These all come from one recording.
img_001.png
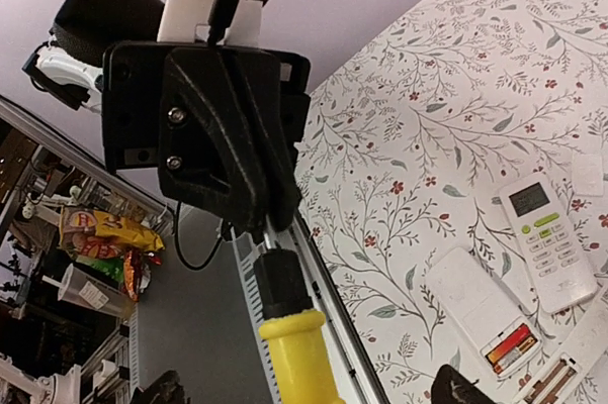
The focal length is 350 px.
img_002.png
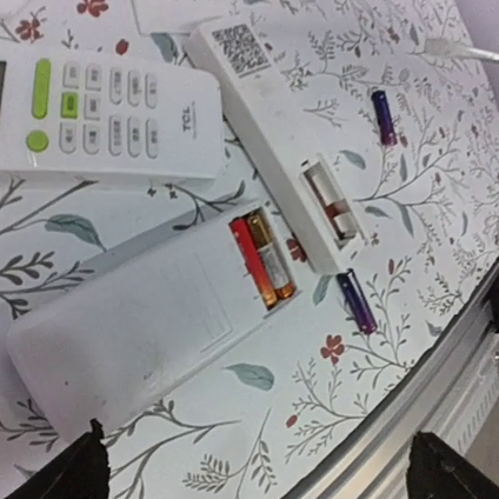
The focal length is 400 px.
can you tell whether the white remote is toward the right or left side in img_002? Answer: left
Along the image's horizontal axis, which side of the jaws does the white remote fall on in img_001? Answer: right
